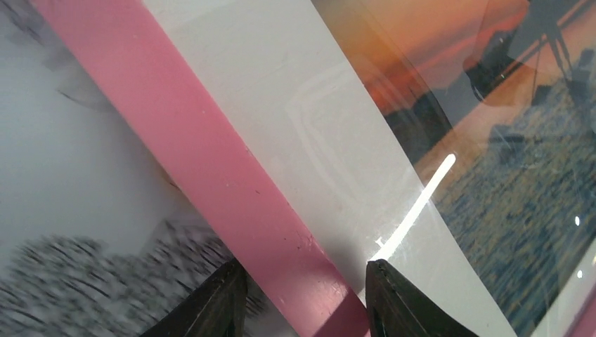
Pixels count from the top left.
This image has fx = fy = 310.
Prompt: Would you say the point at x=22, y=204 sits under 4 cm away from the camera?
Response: no

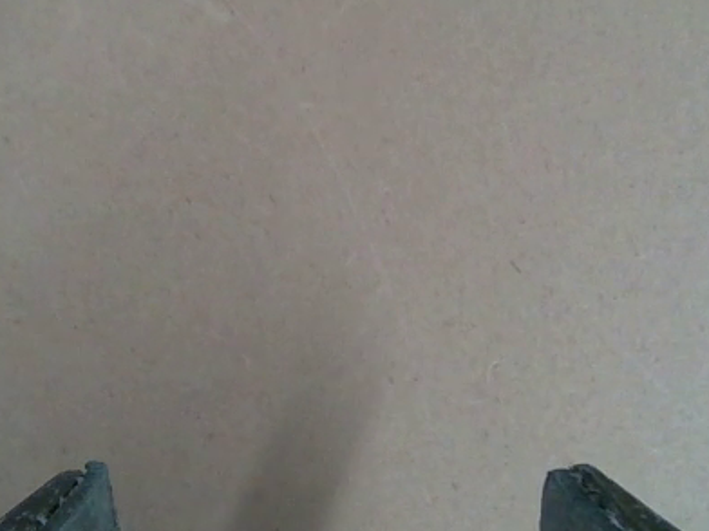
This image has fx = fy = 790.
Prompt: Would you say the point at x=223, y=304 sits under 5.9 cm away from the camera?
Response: no

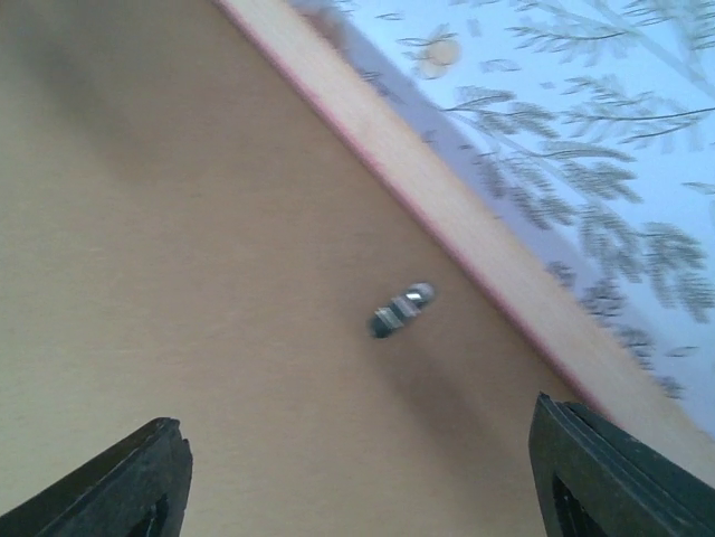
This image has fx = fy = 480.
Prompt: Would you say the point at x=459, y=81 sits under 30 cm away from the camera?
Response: yes

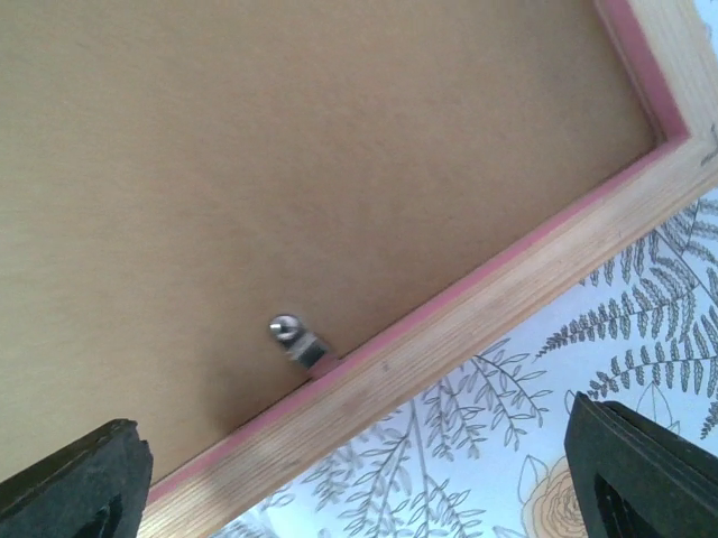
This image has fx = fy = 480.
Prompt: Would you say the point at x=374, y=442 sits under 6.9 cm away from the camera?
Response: no

